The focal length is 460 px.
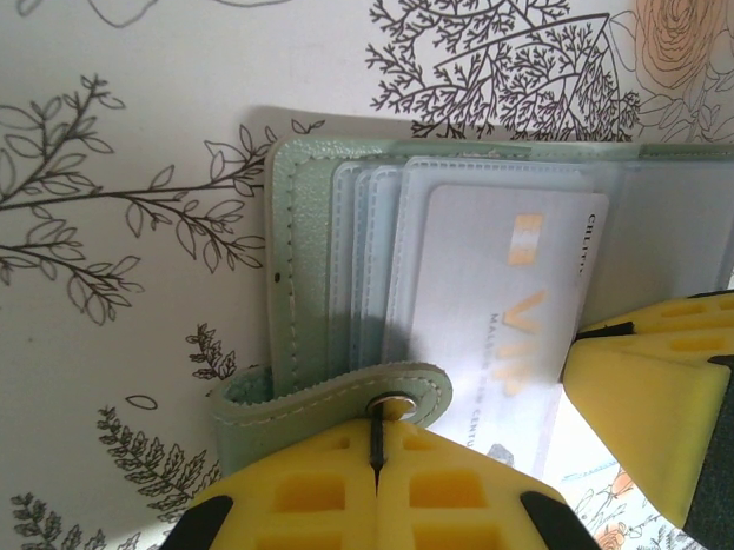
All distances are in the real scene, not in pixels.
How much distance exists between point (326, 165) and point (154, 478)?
0.210ft

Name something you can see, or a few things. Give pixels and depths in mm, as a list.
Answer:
- cover [302, 263]: 79 mm

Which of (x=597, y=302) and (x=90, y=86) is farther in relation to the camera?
(x=597, y=302)

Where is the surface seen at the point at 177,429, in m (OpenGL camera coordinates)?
(-0.034, -0.028, -0.082)

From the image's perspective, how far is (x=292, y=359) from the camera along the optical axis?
0.276 ft

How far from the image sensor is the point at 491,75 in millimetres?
93

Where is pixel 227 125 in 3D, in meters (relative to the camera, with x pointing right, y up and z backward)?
(-0.022, 0.023, -0.072)

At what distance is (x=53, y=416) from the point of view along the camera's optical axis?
7.1 centimetres

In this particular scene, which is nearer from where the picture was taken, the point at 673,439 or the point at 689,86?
the point at 673,439

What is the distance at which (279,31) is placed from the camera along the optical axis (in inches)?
2.81

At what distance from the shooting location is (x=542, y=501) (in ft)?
0.201

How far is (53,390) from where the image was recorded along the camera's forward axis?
2.77 inches

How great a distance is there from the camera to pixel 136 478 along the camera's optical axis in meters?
0.081

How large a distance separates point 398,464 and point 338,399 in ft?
0.053

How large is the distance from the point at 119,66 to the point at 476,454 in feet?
0.259

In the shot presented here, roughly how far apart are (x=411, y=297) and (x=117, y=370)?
53mm

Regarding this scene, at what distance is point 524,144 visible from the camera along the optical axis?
0.332ft

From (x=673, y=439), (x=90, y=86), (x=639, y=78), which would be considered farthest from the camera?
(x=639, y=78)
